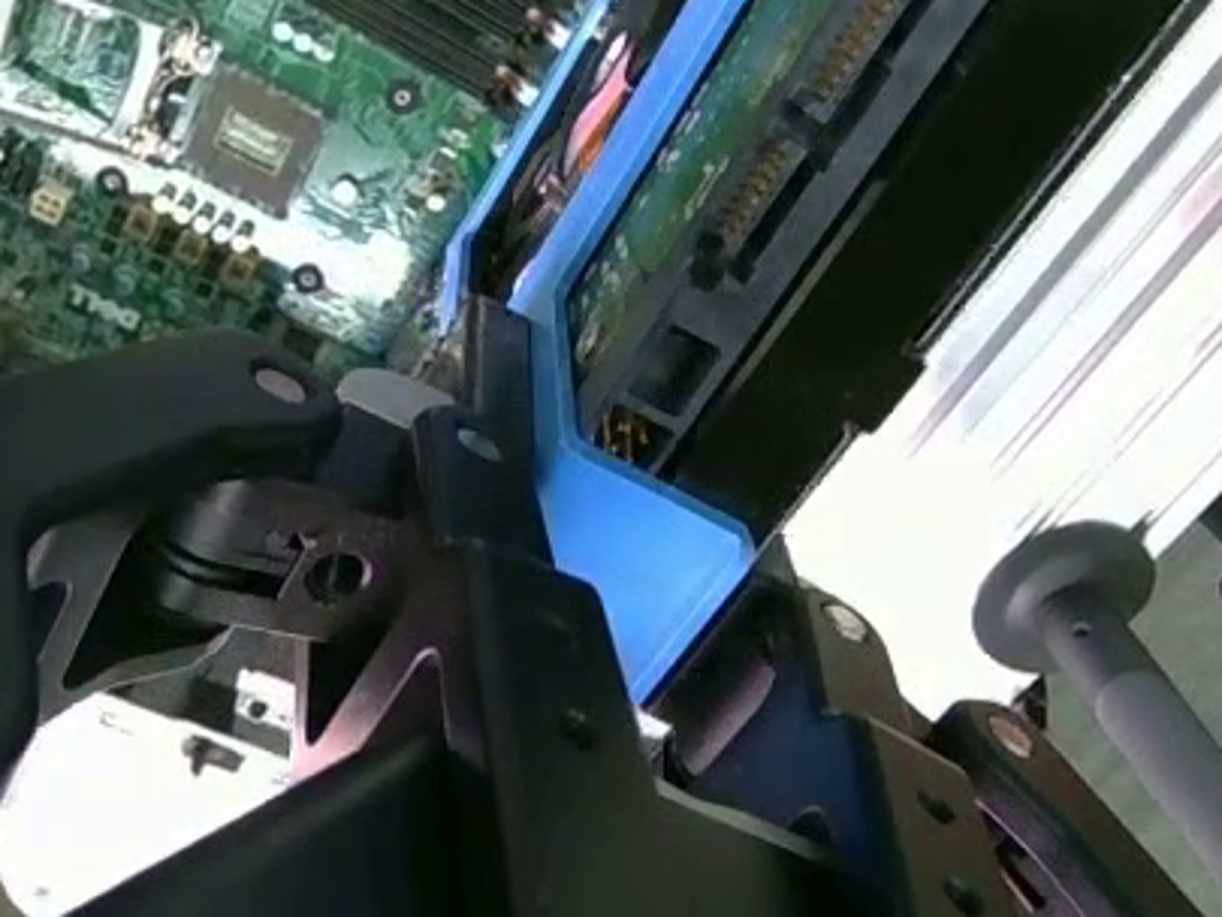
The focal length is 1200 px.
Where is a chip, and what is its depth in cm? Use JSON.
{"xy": [254, 134], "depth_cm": 40.5}
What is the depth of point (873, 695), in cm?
11.5
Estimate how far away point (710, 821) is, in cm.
9.0
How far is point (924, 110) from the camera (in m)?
0.115
